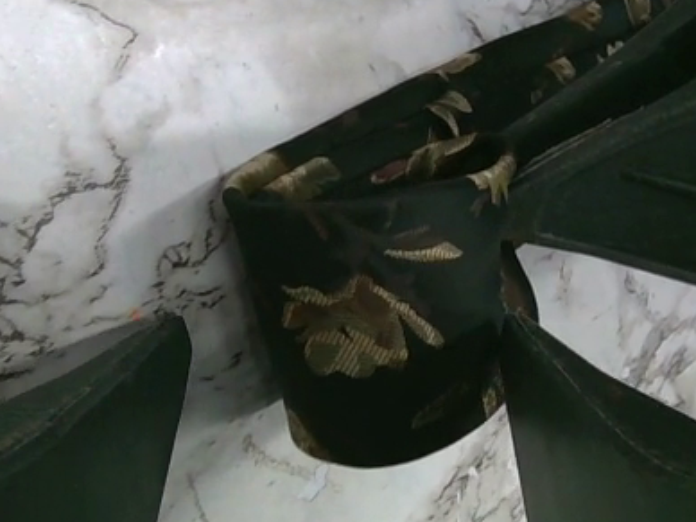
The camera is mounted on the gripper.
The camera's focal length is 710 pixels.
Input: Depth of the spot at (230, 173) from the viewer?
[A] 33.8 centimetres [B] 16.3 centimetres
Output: [B] 16.3 centimetres
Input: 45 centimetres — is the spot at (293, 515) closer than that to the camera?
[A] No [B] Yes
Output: [B] Yes
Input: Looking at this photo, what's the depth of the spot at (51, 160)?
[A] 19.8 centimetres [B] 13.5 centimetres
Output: [B] 13.5 centimetres
